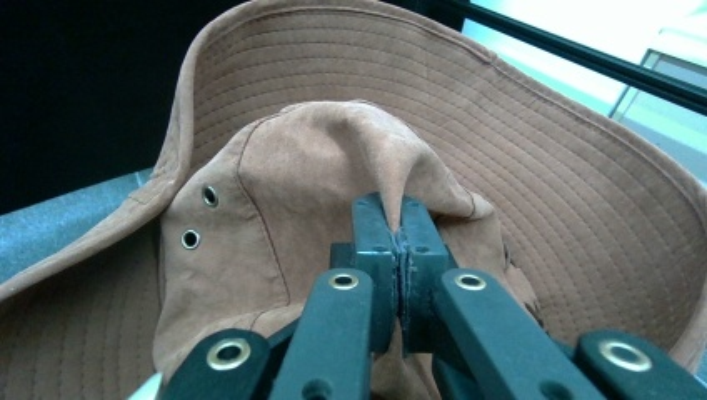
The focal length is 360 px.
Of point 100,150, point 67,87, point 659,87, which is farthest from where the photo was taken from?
point 100,150

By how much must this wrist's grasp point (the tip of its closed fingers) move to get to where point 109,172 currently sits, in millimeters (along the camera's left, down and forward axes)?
(912, -107, 1222)

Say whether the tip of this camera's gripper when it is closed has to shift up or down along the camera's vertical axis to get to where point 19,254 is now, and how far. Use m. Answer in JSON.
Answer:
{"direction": "down", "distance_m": 0.180}

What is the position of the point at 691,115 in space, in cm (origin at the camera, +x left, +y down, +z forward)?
(-103.7, -25.7, 110.5)

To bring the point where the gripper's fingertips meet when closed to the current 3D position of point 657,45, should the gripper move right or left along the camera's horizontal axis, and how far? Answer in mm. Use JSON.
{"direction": "right", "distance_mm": 904}

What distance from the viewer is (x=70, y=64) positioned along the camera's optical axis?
3.329 ft

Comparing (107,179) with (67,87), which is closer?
(67,87)

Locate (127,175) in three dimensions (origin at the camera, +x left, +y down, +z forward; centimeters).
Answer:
(91.8, -9.7, 146.8)

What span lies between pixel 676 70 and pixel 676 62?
0.024 metres

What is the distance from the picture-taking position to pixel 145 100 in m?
1.200

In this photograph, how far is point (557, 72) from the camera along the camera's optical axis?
1305mm

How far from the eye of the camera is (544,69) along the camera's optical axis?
1337mm

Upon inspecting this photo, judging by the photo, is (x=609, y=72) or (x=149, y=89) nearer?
(x=609, y=72)

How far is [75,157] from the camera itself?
121.6 cm

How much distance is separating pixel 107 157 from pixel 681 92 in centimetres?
170.1

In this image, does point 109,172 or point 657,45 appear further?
point 109,172

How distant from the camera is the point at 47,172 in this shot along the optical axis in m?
1.203

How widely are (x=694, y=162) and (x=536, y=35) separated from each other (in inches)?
25.59

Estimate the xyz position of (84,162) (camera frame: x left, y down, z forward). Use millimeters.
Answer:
(932, -129, 1248)

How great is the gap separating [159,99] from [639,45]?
155.0 centimetres

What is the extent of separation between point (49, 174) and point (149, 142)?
12.66 inches

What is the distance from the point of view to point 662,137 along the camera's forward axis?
3.851 ft

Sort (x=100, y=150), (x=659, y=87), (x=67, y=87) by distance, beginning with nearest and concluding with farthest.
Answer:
(x=659, y=87)
(x=67, y=87)
(x=100, y=150)

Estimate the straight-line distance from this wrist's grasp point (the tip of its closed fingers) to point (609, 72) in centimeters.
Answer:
112.1

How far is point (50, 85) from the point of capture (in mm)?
1022

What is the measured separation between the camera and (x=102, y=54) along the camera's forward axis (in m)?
1.043

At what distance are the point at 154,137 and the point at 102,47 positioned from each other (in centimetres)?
35.6
